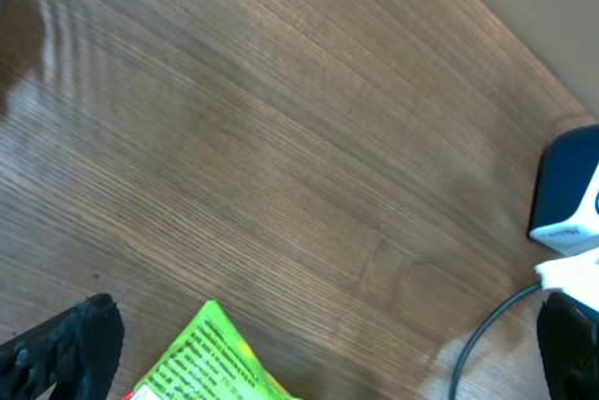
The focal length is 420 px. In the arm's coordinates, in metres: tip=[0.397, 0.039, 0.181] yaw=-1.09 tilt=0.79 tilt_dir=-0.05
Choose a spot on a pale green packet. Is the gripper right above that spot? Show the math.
Pale green packet: pixel (208, 368)
Spot straight below the gripper: (188, 275)
Offset right in the picture ≈ 0.009 m
Offset up in the picture ≈ -0.048 m
Picture right, in the arm's axes = (cos(yaw), sin(yaw)) = (cos(-1.09), sin(-1.09)) = (0.462, -0.887)
Picture up, in the arm's axes = (-sin(yaw), cos(yaw)) = (0.887, 0.462)
Move = offset right × picture right + offset up × picture up = 0.009 × (0.462, -0.887) + (-0.048) × (0.887, 0.462) = (-0.038, -0.030) m
Goal = tip + move = (0.397, 0.039) + (-0.038, -0.030) = (0.359, 0.009) m
Length of the move = √((-0.038)² + (-0.030)²) = 0.048 m
Lined up (within 0.02 m)? 0.048 ≥ 0.02, so no
